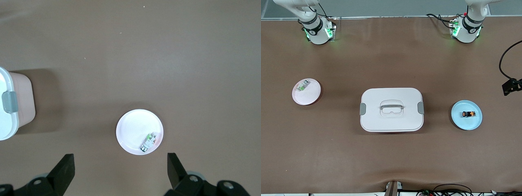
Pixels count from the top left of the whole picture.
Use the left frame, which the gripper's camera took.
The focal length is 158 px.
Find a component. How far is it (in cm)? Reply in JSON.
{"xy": [149, 141], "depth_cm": 60.6}
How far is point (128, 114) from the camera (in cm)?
61.9
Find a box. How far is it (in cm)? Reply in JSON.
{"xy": [10, 118], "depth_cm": 47.9}
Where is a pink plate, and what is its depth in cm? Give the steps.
Location: (130, 130)
Endpoints: (116, 132), (163, 132)
Apparent size = 163 - 116 = 47 px
True size: about 18.5 cm
Distance = focal length * true size / apparent size = 158 * 18.5 / 47 = 62.2 cm
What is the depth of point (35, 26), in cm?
60.0
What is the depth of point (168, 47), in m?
0.593
